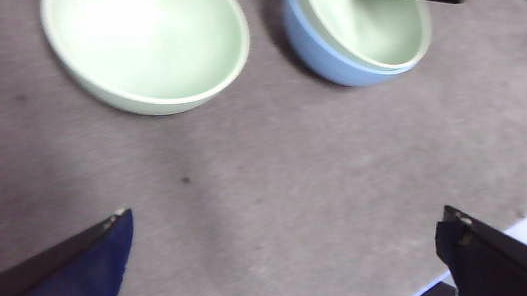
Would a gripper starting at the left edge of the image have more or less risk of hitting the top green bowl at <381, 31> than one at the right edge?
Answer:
less
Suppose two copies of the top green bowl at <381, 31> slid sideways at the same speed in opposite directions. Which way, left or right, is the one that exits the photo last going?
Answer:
left
